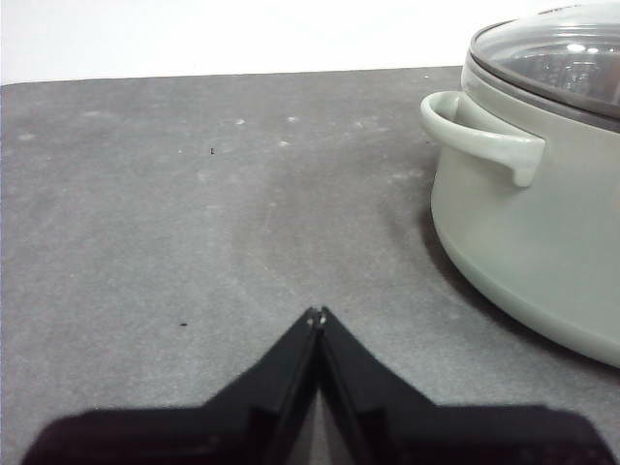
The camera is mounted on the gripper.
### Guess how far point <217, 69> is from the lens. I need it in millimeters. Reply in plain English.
It's roughly 705mm from the lens.

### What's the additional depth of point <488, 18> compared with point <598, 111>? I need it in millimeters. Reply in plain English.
Around 523mm deeper.

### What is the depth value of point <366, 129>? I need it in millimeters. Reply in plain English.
Depth: 520mm.

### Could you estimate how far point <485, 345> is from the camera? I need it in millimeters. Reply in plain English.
Point <485, 345> sits about 257mm away.

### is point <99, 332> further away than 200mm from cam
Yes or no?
yes

